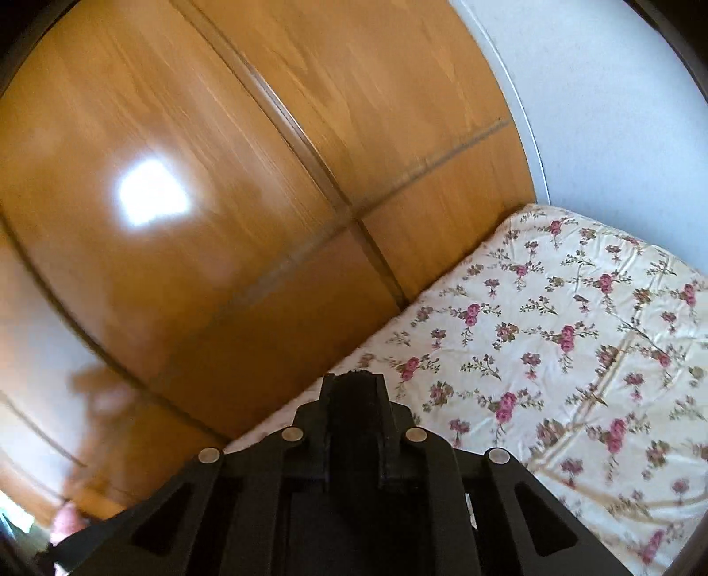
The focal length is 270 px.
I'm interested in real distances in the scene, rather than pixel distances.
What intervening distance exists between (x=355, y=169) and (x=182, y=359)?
329 mm

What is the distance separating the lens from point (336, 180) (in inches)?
11.62

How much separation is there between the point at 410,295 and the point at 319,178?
0.695ft

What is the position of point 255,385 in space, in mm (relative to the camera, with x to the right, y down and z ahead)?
(-140, 111, 364)

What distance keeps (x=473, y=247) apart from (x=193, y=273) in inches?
16.23

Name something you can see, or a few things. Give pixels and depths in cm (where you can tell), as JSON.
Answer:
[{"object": "floral sheet", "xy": [575, 354], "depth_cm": 19.8}, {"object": "white wall", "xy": [620, 110]}, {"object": "black pants", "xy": [99, 545]}]

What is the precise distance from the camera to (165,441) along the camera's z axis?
0.34m

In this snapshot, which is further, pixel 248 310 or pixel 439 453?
pixel 248 310

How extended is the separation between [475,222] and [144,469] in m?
0.76

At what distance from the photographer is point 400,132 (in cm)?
29.3

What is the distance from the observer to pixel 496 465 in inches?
2.48

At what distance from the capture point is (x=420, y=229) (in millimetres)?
360

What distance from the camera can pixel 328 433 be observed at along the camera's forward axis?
8.8 centimetres

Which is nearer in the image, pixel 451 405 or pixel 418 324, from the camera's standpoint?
pixel 451 405

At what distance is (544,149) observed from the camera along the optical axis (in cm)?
34.5

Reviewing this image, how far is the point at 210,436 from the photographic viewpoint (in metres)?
0.37

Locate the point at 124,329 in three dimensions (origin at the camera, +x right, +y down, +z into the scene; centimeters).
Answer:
(-29.7, 2.8, 26.2)

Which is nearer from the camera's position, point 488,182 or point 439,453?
point 439,453
